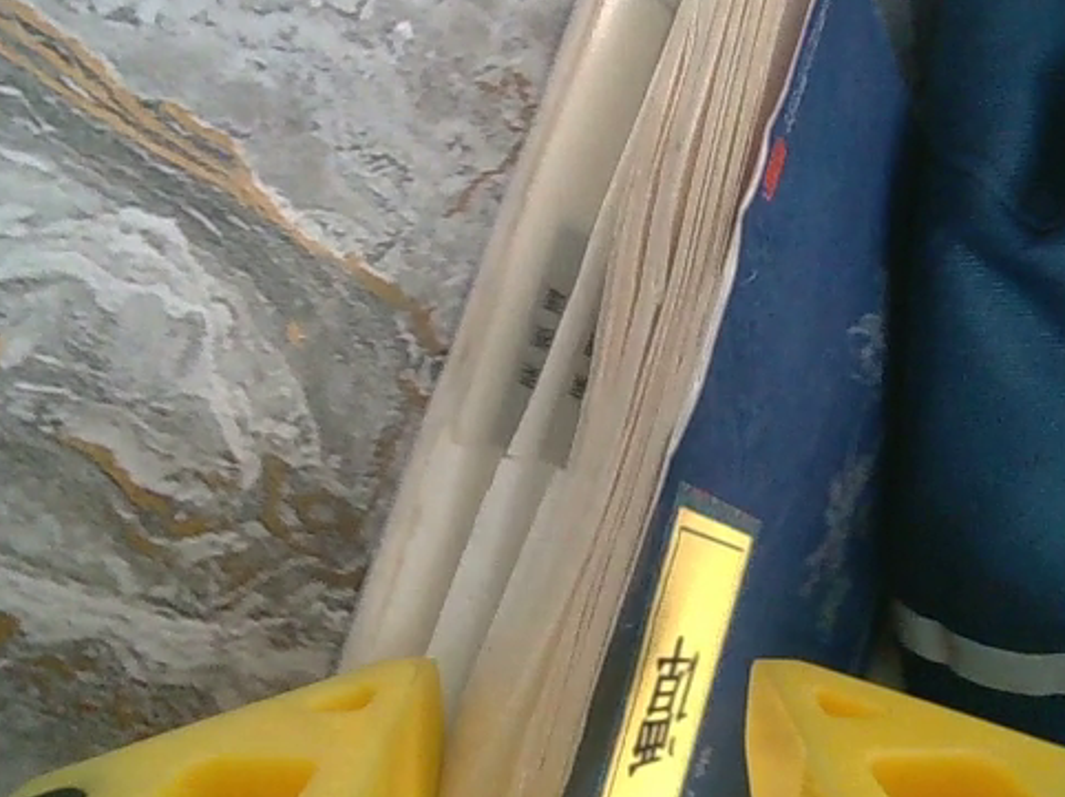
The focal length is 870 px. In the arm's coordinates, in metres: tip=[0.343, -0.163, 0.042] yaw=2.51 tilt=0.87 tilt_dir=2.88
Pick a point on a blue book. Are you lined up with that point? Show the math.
Blue book: pixel (761, 405)
Spot straight below the gripper: (587, 705)
Gap right in the image ≈ 0.039 m
Gap up in the image ≈ 0.028 m
Image right, in the arm's axes = (cos(yaw), sin(yaw)) = (cos(2.51), sin(2.51)) = (-0.807, 0.590)
Image up, in the arm's axes = (-sin(yaw), cos(yaw)) = (-0.590, -0.807)
Move = gap right × image right + gap up × image up = 0.039 × (-0.807, 0.590) + 0.028 × (-0.590, -0.807) = (-0.048, 0.000) m
New position = tip + move = (0.343, -0.163) + (-0.048, 0.000) = (0.295, -0.163) m
Distance to move = √((-0.048)² + 0.000²) = 0.048 m
Lined up (within 0.02 m)? 0.048 ≥ 0.02, so no
